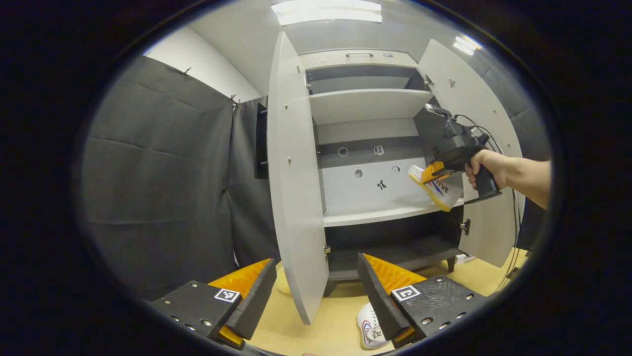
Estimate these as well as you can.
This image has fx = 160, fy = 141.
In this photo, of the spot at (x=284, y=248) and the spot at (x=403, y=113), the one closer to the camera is the spot at (x=284, y=248).
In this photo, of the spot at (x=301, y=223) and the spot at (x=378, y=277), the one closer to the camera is the spot at (x=378, y=277).
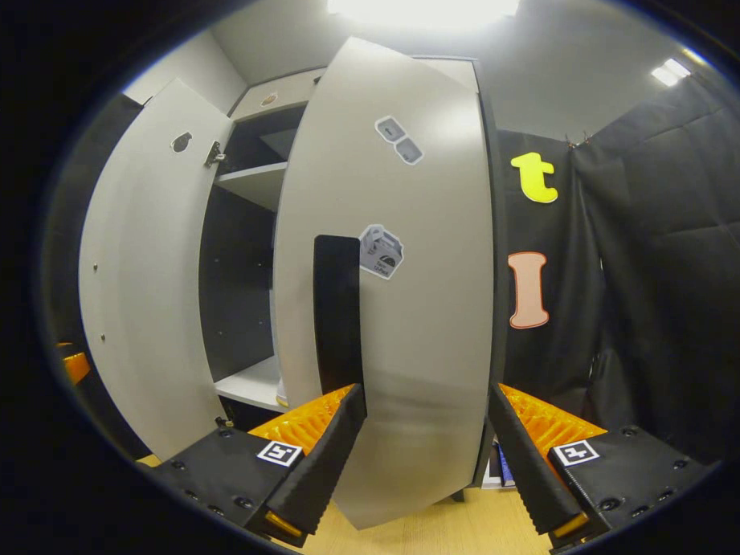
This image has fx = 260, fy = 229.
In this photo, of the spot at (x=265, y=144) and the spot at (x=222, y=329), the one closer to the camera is the spot at (x=222, y=329).
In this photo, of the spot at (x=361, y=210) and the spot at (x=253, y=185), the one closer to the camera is the spot at (x=361, y=210).
